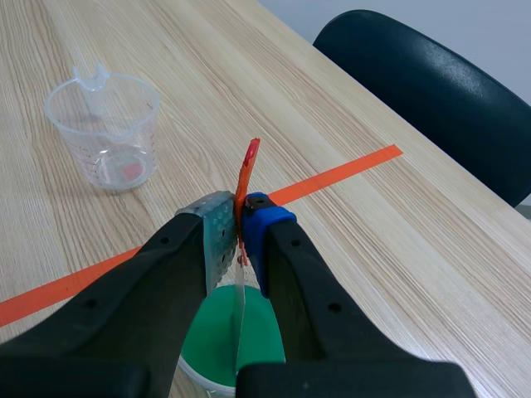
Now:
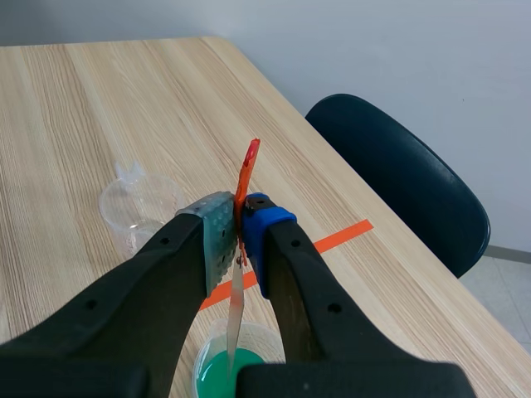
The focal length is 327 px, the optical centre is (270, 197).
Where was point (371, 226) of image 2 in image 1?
[400, 152]
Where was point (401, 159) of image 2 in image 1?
[432, 76]
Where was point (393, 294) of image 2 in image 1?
[435, 225]
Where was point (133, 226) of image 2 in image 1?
[103, 152]
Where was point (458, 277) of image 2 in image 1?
[514, 206]
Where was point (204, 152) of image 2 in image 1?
[194, 78]
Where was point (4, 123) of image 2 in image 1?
out of view
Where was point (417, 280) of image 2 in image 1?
[464, 210]
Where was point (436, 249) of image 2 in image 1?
[481, 177]
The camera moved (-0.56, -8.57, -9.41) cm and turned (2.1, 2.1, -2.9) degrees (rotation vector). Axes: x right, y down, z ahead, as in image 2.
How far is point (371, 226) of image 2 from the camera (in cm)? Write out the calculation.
In image 1: (400, 152)
Lens distortion: small
Without the rotation = (400, 152) rotated by (-2.1, -2.1, 2.9) degrees = (388, 171)
Disparity in y = 171 − 226 = -55 px
Pixels from centre = 171 − 197 = -26 px
Depth = (focal length × move down − pixels from centre × move ahead) / disparity = (327 × (-8.57) − (-26) × (-9.41)) / (-55) = (-2802.39 − 244.66) / (-55) = -3047.05 / (-55) = 55.4 cm
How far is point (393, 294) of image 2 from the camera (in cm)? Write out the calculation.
In image 1: (435, 225)
Lens distortion: small
Without the rotation = (435, 225) rotated by (-2.1, -2.1, 2.9) degrees = (419, 244)
Disparity in y = 244 − 294 = -50 px
Pixels from centre = 244 − 197 = 47 px
Depth = (focal length × move down − pixels from centre × move ahead) / disparity = (327 × (-8.57) − 47 × (-9.41)) / (-50) = (-2802.39 − (-442.27)) / (-50) = -2360.12 / (-50) = 47.2 cm
